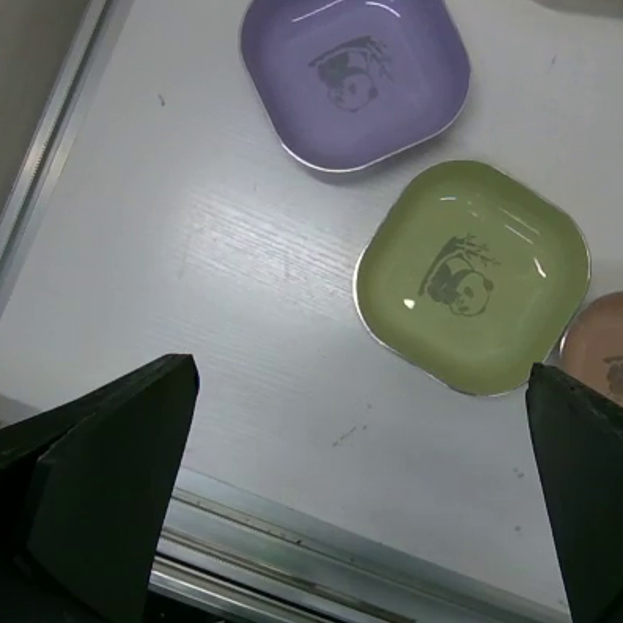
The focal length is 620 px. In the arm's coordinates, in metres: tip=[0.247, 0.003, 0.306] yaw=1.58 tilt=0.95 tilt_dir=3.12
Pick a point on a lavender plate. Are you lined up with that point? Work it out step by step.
Lavender plate: at (356, 58)
Going straight down, the gripper lands at: (354, 355)
Offset right in the image ≈ -0.002 m
Offset up in the image ≈ 0.217 m
Image right, in the arm's axes = (cos(yaw), sin(yaw)) = (cos(1.58), sin(1.58)) = (-0.009, 1.000)
Image up, in the arm's axes = (-sin(yaw), cos(yaw)) = (-1.000, -0.009)
Move = offset right × image right + offset up × image up = -0.002 × (-0.009, 1.000) + 0.217 × (-1.000, -0.009) = (-0.217, -0.004) m
Goal = tip + move = (0.247, 0.003) + (-0.217, -0.004) = (0.030, -0.001) m
Length of the move = √((-0.217)² + (-0.004)²) = 0.217 m
Lined up (within 0.02 m)? 0.217 ≥ 0.02, so no
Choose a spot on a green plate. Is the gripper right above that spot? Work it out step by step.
Green plate: at (471, 276)
Going straight down, the gripper lands at: (354, 355)
Offset right in the image ≈ 0.084 m
Offset up in the image ≈ 0.058 m
Image right, in the arm's axes = (cos(yaw), sin(yaw)) = (cos(1.58), sin(1.58)) = (-0.009, 1.000)
Image up, in the arm's axes = (-sin(yaw), cos(yaw)) = (-1.000, -0.009)
Move = offset right × image right + offset up × image up = 0.084 × (-0.009, 1.000) + 0.058 × (-1.000, -0.009) = (-0.059, 0.083) m
Goal = tip + move = (0.247, 0.003) + (-0.059, 0.083) = (0.188, 0.086) m
Length of the move = √((-0.059)² + 0.083²) = 0.102 m
Lined up (within 0.02 m)? 0.102 ≥ 0.02, so no
